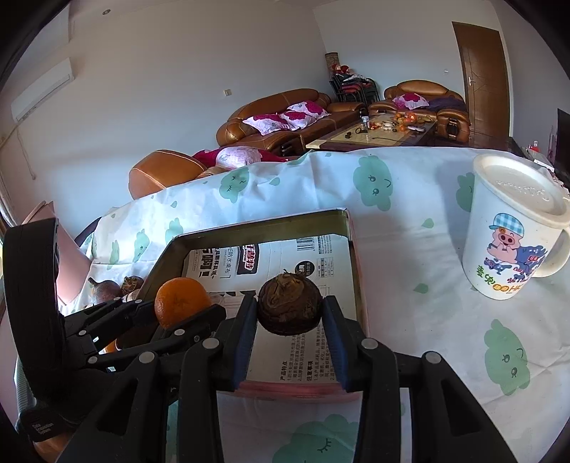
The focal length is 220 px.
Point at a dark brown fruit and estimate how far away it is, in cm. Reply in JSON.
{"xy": [289, 307], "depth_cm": 10.9}
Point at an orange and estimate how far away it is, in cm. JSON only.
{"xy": [181, 298], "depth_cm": 14.2}
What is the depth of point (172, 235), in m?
0.31
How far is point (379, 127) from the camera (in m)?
1.56
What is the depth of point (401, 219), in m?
0.21
